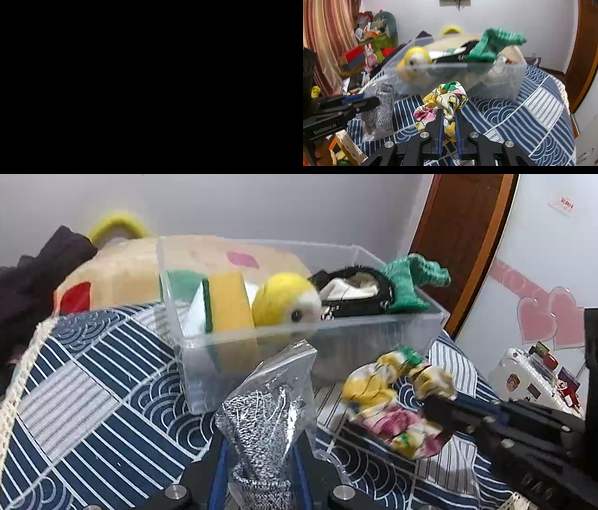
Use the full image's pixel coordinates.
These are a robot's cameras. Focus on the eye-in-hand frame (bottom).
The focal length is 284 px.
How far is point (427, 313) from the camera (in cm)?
22.8
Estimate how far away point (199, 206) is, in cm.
133.8
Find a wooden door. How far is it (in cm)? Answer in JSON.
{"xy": [472, 209], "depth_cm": 135.1}
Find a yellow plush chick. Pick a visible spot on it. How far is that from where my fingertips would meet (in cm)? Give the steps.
Where the fingertips would meet: pixel (260, 441), depth ~ 13.1 cm
Yellow plush chick: pixel (287, 304), depth ~ 17.1 cm
Ahead = object depth - fingertip depth = 17.1 - 13.1 = 4.0 cm
Right of the fingertips ~ 1.6 cm
Down from the fingertips ~ -7.4 cm
Distance = sqrt(ahead**2 + right**2 + down**2) = sqrt(4.0**2 + 1.6**2 + (-7.4)**2) = 8.6 cm
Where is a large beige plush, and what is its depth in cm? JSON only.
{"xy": [123, 269], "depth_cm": 50.6}
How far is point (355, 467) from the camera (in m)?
0.19
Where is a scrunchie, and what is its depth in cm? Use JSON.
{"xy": [394, 406], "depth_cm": 16.6}
